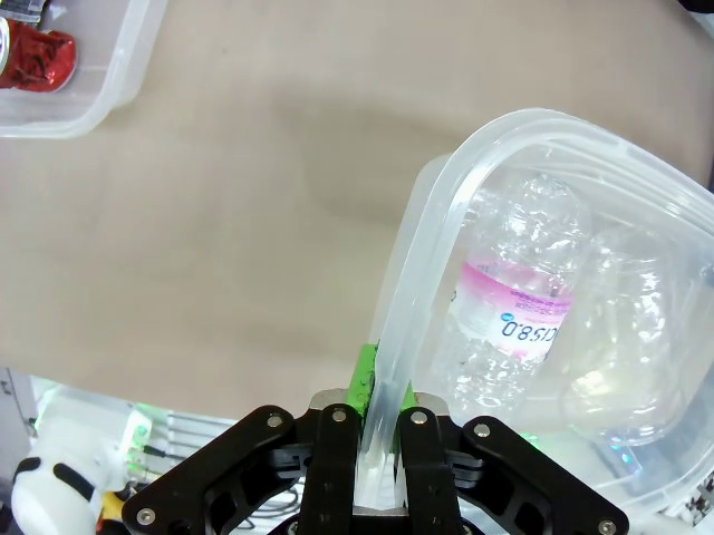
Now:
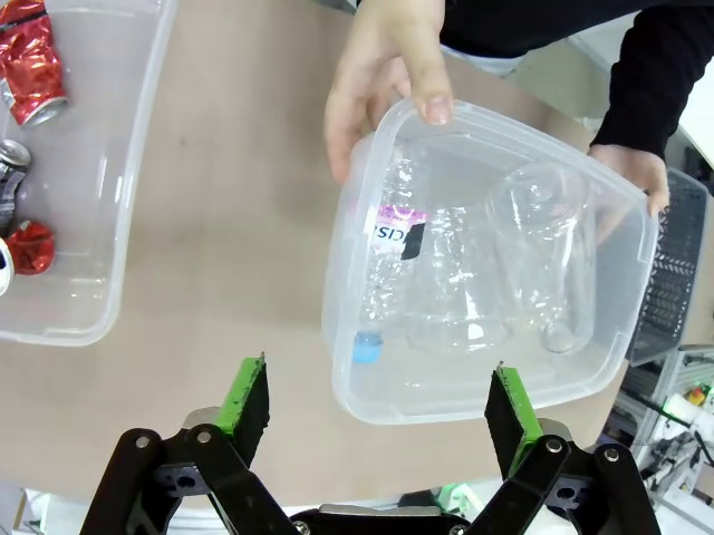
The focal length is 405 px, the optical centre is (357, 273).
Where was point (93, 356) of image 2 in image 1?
[101, 194]
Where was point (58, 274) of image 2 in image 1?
[75, 92]
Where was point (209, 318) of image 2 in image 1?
[250, 150]
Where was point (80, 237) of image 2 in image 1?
[107, 48]
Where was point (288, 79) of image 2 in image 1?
out of view
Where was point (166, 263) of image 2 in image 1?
[205, 76]
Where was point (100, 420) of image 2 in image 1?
[101, 282]
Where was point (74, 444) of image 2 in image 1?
[68, 312]
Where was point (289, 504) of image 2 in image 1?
hidden
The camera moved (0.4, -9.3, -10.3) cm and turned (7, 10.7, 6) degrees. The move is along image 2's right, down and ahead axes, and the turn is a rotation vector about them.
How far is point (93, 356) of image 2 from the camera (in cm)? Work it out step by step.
In image 1: (101, 194)
Lens distortion: too large to triangulate
Depth: about 34.7 cm
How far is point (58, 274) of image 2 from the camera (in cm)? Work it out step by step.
In image 1: (75, 92)
Lens distortion: too large to triangulate
Depth: about 31.7 cm
